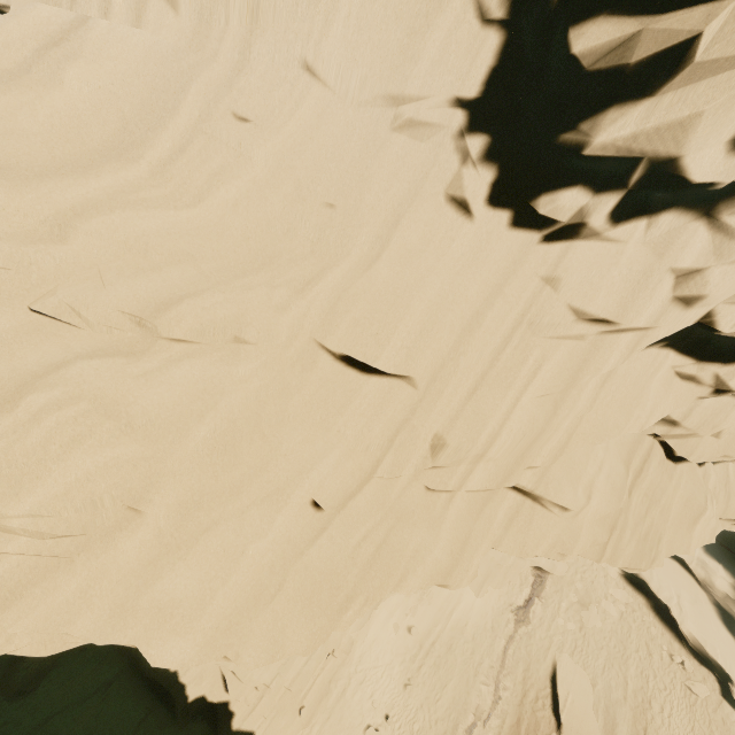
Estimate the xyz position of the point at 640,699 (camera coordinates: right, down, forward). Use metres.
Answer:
(14.43, 17.58, 19.44)

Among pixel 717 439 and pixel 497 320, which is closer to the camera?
pixel 497 320

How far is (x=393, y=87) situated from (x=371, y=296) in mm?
3754

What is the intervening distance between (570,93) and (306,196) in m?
4.86

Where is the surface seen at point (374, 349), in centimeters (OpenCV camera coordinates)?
(15, -35, 724)

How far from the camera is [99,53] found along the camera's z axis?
18.5ft

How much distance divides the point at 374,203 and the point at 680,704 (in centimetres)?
2921

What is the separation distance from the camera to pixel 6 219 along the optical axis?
16.2 feet

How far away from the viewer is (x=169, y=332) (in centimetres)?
570

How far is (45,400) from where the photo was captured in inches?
183

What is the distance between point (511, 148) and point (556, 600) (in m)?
26.1

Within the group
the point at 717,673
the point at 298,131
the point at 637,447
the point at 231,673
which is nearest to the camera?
the point at 298,131

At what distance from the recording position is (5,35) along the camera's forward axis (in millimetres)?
5254

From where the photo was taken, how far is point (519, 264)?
293 inches

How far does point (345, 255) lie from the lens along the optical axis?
754 centimetres

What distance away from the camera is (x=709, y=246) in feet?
22.1

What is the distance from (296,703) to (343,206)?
22.1 m

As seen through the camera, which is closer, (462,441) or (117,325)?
(117,325)

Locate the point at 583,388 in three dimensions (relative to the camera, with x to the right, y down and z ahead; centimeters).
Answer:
(468, 46, 795)

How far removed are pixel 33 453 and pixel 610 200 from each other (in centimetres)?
962

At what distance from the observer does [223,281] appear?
20.5 feet

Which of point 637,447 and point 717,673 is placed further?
point 717,673

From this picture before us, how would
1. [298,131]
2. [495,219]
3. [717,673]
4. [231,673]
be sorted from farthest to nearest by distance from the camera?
[717,673], [231,673], [495,219], [298,131]
